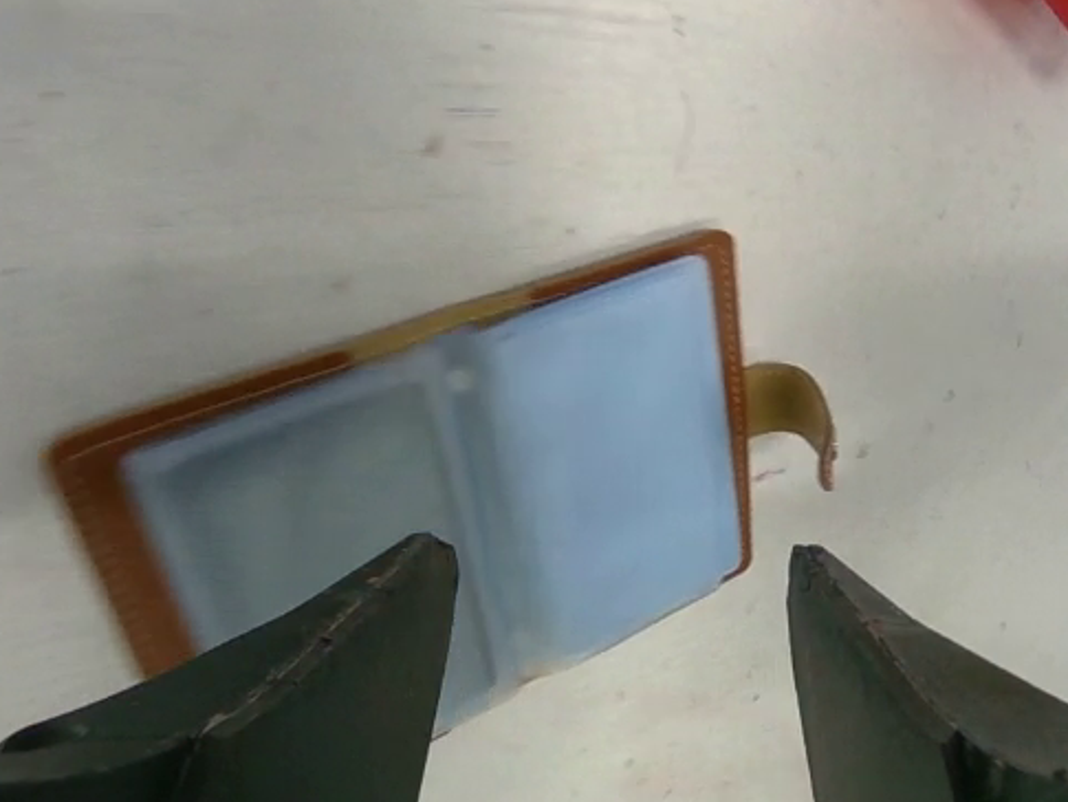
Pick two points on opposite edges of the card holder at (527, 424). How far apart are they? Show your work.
Actual span ≈ 18.8 cm
Edges: (123, 625), (821, 393)
Span in the image = √((821 - 123)² + (625 - 393)²) = 736 px
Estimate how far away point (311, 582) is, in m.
0.20
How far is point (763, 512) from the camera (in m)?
0.29
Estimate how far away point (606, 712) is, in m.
0.28
